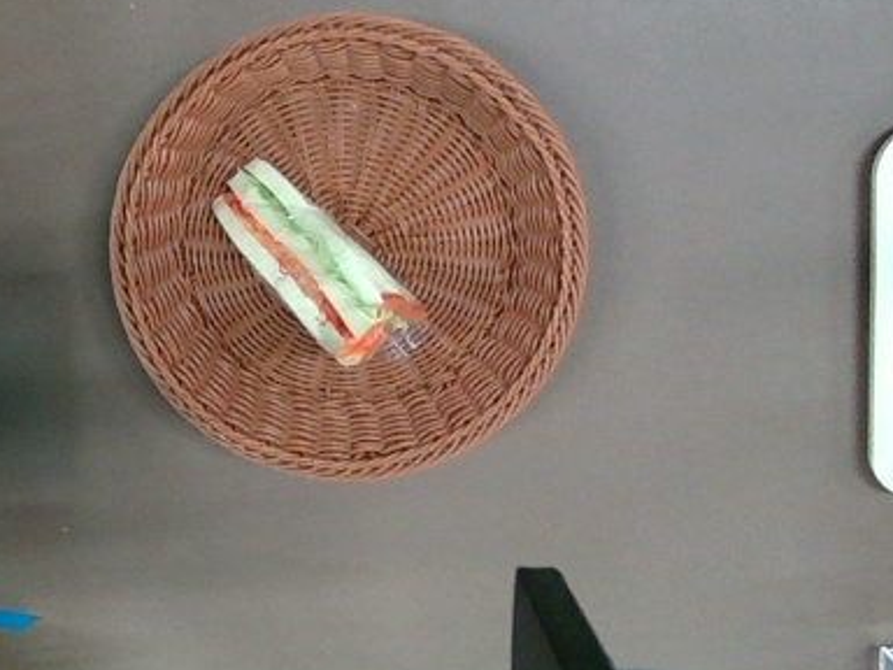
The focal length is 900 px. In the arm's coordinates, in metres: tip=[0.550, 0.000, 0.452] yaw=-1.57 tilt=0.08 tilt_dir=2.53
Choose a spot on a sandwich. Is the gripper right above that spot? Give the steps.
Sandwich: at (317, 266)
Going straight down, the gripper lands at: (328, 235)
Error right in the image ≈ -0.006 m
Error up in the image ≈ -0.016 m
Image right, in the arm's axes = (cos(yaw), sin(yaw)) = (cos(-1.57), sin(-1.57)) = (0.001, -1.000)
Image up, in the arm's axes = (-sin(yaw), cos(yaw)) = (1.000, 0.001)
Move = error right × image right + error up × image up = -0.006 × (0.001, -1.000) + (-0.016) × (1.000, 0.001) = (-0.016, 0.006) m
Target = tip + move = (0.550, 0.000) + (-0.016, 0.006) = (0.534, 0.006) m
Length of the move = √((-0.016)² + 0.006²) = 0.017 m
Lined up (within 0.02 m)? 0.017 < 0.02, so yes
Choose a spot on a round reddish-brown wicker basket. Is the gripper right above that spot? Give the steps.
Round reddish-brown wicker basket: at (480, 189)
Going straight down, the gripper lands at: (328, 235)
Error right in the image ≈ 0.095 m
Error up in the image ≈ 0.018 m
Image right, in the arm's axes = (cos(yaw), sin(yaw)) = (cos(-1.57), sin(-1.57)) = (0.001, -1.000)
Image up, in the arm's axes = (-sin(yaw), cos(yaw)) = (1.000, 0.001)
Move = error right × image right + error up × image up = 0.095 × (0.001, -1.000) + 0.018 × (1.000, 0.001) = (0.018, -0.095) m
Target = tip + move = (0.550, 0.000) + (0.018, -0.095) = (0.568, -0.095) m
Length of the move = √(0.018² + (-0.095)²) = 0.097 m
Lined up (within 0.02 m)? 0.097 ≥ 0.02, so no
